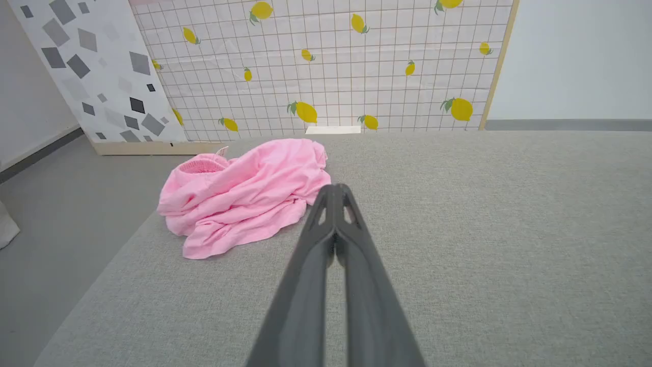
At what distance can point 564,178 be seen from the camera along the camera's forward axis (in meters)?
0.31

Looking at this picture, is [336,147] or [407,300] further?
[336,147]

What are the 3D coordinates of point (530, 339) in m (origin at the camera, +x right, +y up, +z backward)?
(0.161, -0.129, -0.183)

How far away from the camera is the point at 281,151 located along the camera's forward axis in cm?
30.9

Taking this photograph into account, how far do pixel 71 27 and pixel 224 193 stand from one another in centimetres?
114.8

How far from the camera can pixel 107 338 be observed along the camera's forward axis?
218mm

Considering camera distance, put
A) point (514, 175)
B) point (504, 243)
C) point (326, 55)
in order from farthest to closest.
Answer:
point (326, 55)
point (514, 175)
point (504, 243)

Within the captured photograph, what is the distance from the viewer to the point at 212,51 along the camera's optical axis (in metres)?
0.87

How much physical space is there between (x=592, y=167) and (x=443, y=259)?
28.7 cm

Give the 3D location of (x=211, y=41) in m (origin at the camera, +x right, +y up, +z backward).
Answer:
(-0.389, 0.456, -0.849)

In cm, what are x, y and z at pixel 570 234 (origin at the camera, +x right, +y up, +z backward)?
(25.5, -6.4, -24.5)

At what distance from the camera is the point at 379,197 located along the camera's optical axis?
1.037 feet

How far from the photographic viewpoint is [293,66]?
2.869 ft

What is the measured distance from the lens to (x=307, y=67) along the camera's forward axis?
0.87 metres

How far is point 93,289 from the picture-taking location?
27.0 centimetres

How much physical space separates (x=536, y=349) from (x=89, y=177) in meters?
1.55

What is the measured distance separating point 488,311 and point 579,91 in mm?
1252

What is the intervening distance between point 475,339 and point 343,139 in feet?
1.15

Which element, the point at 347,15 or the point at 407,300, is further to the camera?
the point at 347,15

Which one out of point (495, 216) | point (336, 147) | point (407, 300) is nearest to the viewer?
point (407, 300)

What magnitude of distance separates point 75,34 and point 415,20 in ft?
3.96

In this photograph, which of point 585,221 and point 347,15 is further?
point 347,15

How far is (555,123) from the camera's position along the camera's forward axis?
1040 millimetres
